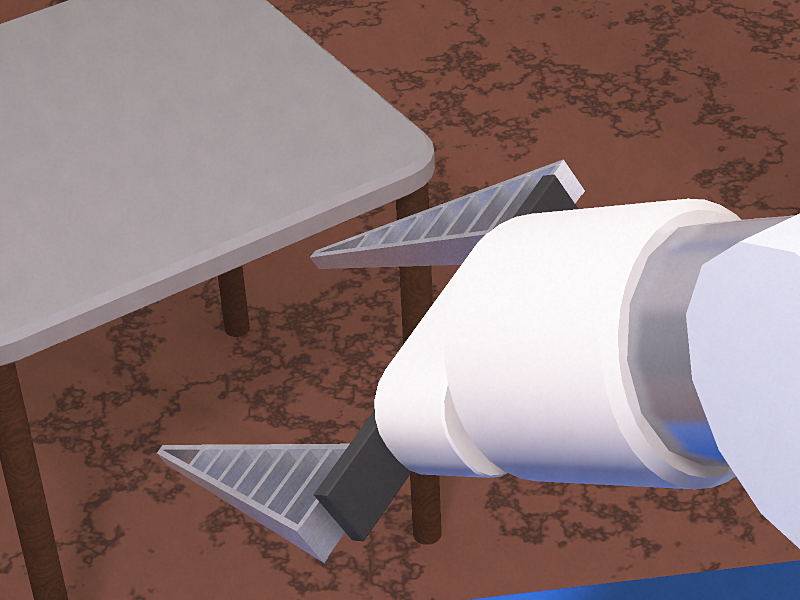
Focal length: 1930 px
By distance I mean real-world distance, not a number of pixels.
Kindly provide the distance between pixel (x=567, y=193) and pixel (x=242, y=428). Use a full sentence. Between pixel (x=567, y=193) and pixel (x=242, y=428), the distance is 146.1 centimeters.
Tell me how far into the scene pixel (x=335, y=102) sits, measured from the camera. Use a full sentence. The depth of pixel (x=335, y=102) is 166.2 centimeters.
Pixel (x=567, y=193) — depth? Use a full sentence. The depth of pixel (x=567, y=193) is 58.7 centimeters.
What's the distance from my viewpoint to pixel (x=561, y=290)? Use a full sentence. From where the picture was taken, pixel (x=561, y=290) is about 48.0 centimeters away.
